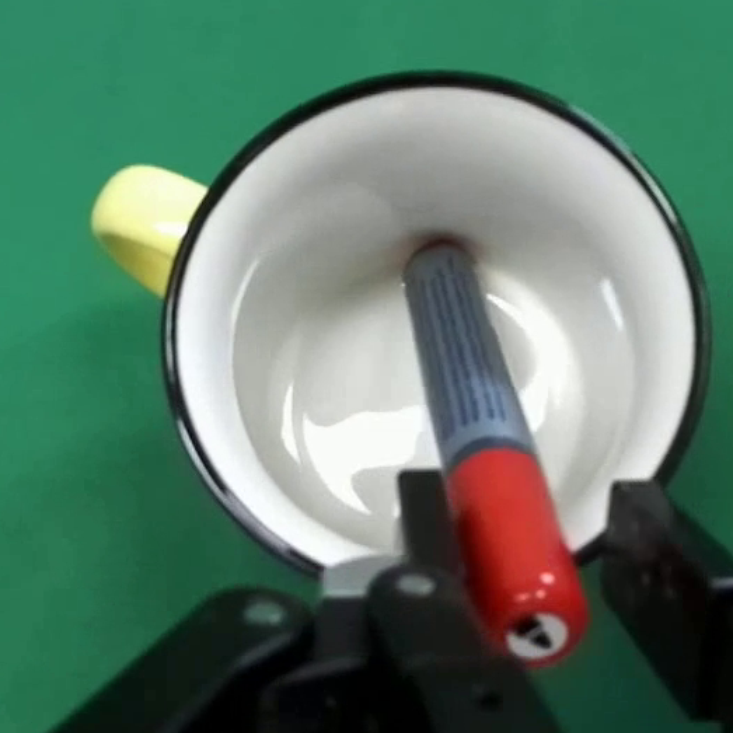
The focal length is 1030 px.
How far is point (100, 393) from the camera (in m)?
0.267
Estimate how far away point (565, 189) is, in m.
0.192
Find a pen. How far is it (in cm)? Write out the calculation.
Position in the image: (485, 426)
Edge pixels: (440, 469), (532, 440)
Size in pixels = √((532 - 440)² + (469 - 440)²) = 96 px
Actual size ≈ 1.6 cm
Depth = focal length · actual size / size in pixels = 1030 · 1.6 / 96 = 17.2 cm
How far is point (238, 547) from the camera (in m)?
0.258
